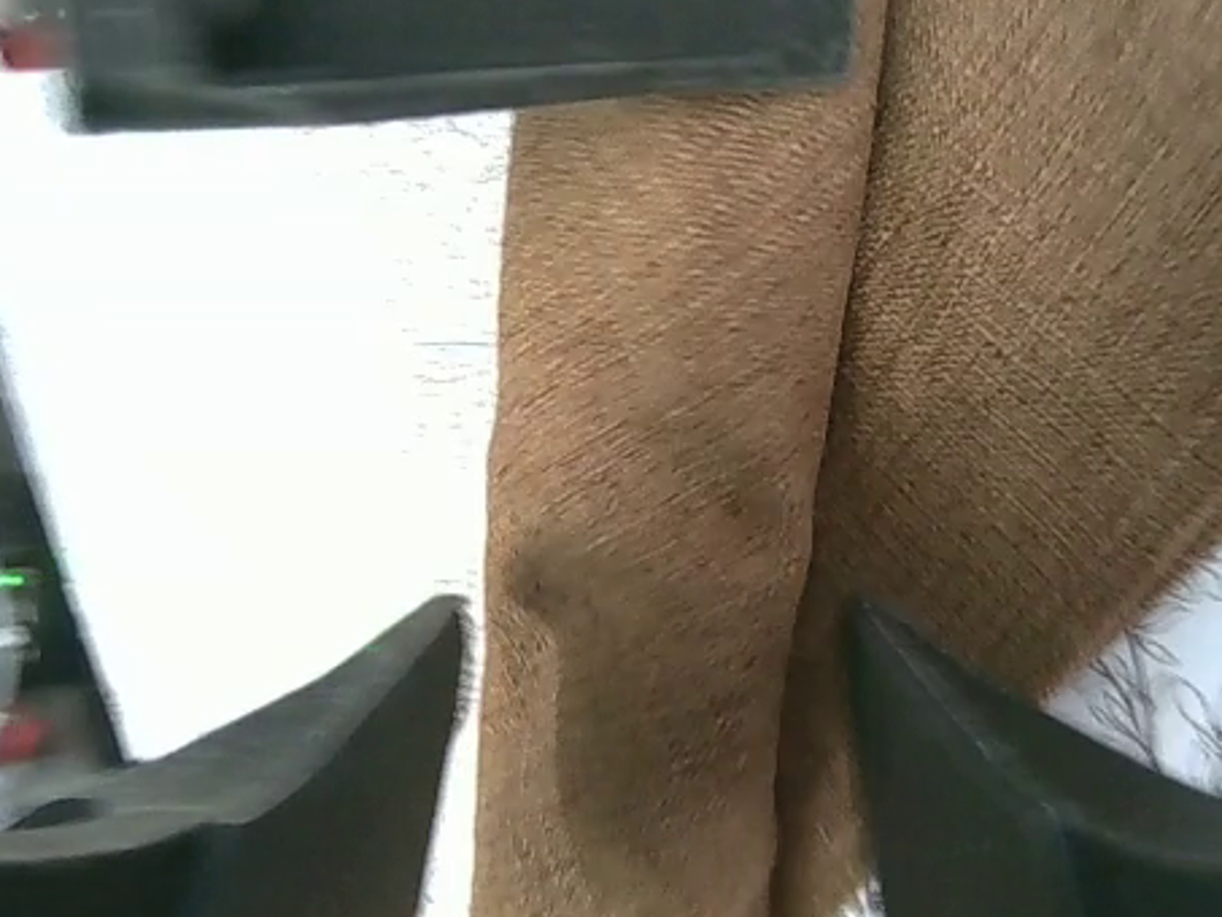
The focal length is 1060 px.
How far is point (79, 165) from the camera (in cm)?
29.2
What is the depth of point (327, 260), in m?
0.229
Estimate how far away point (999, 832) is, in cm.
8.0
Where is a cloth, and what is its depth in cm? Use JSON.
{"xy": [1174, 214], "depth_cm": 12.4}
